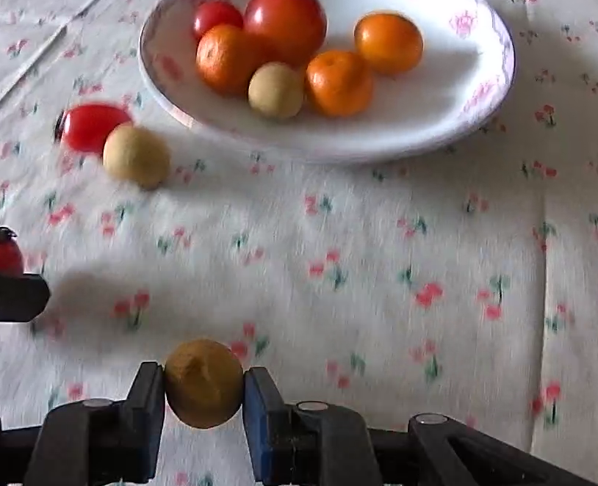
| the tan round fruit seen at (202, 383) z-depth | 134 millimetres |
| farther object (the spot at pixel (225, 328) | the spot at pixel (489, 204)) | the spot at pixel (489, 204) |
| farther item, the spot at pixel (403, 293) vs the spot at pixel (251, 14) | the spot at pixel (251, 14) |
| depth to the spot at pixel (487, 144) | 248 millimetres |
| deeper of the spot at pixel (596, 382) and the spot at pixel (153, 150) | the spot at pixel (153, 150) |
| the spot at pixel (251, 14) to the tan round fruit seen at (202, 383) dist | 189 millimetres |
